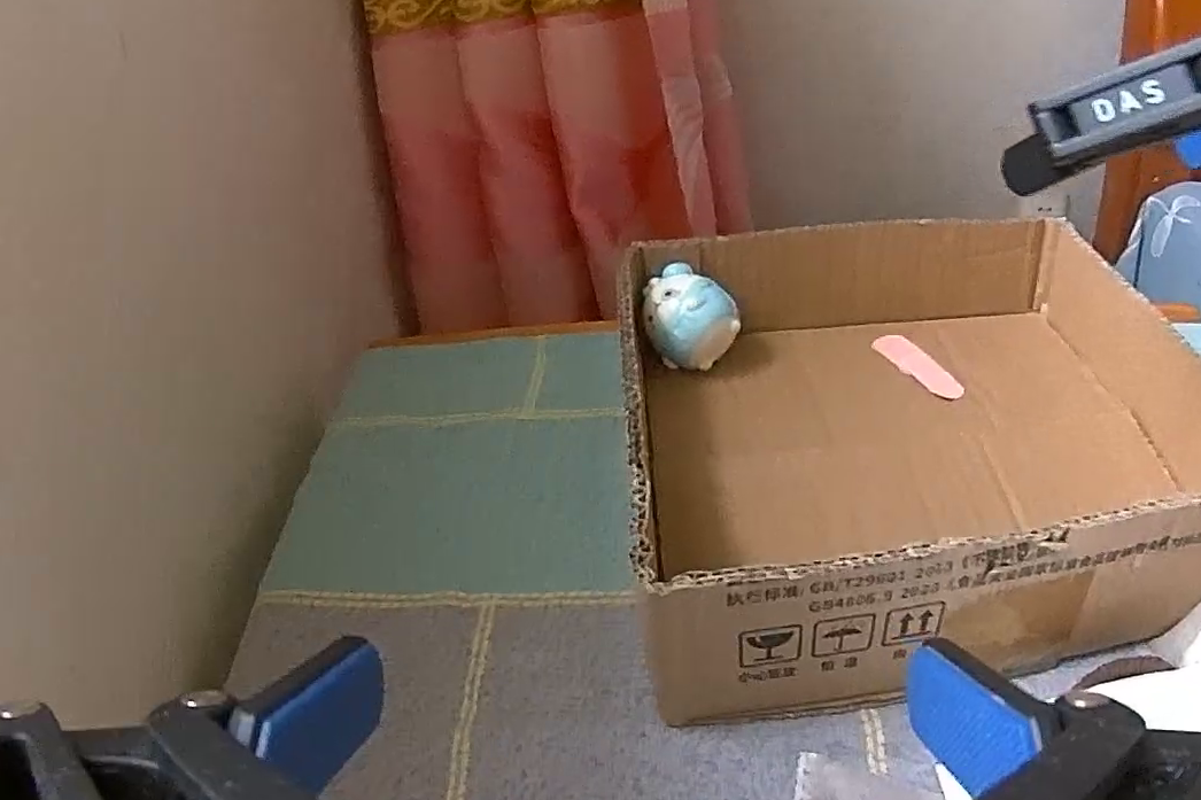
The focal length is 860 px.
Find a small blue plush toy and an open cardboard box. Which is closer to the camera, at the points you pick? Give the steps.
Small blue plush toy: pixel (688, 320), depth ≈ 42.4 cm
Open cardboard box: pixel (978, 582), depth ≈ 26.0 cm
Depths: 26.0 < 42.4
Closer: open cardboard box
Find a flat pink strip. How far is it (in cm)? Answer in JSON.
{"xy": [921, 366], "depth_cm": 43.9}
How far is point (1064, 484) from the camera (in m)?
0.353
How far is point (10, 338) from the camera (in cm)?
22.6
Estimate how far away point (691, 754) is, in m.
0.288
